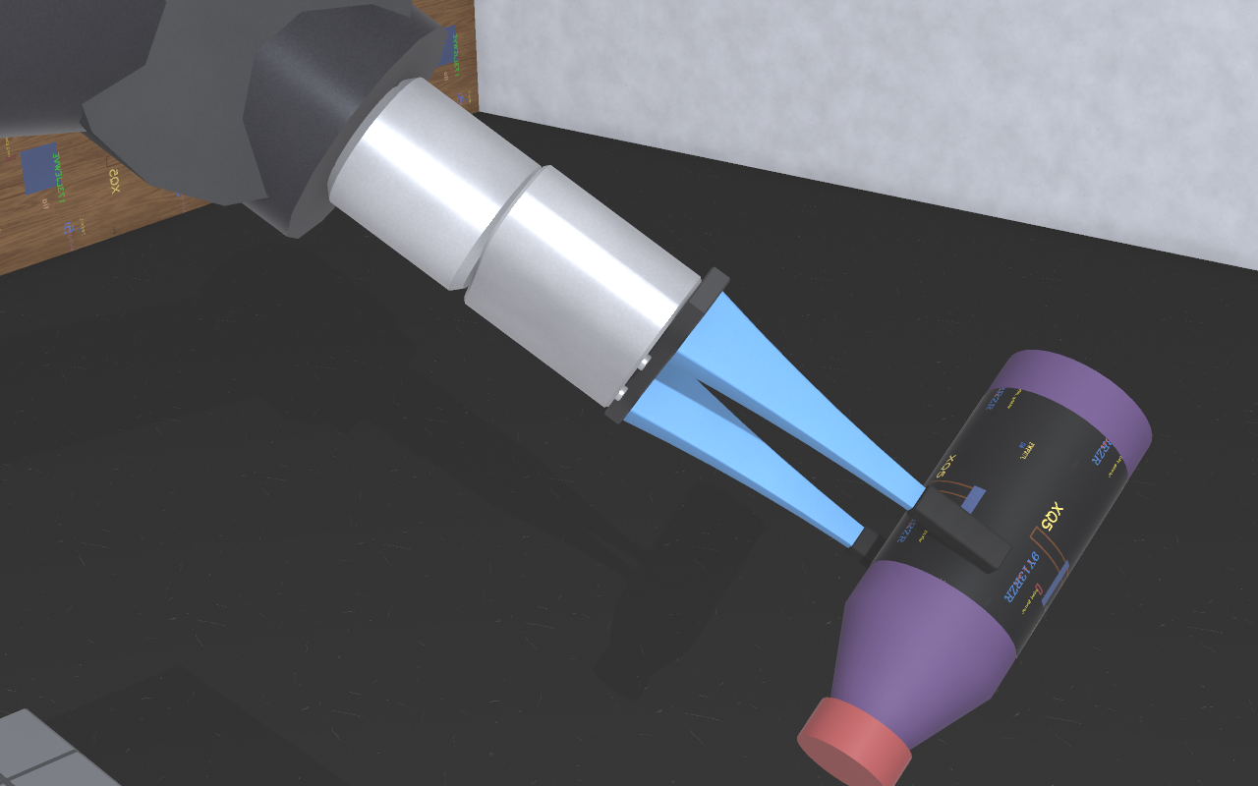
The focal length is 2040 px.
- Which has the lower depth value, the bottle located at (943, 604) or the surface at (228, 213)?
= bottle located at (943, 604)
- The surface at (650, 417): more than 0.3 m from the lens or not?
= Yes
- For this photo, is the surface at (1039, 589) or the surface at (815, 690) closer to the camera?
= surface at (1039, 589)
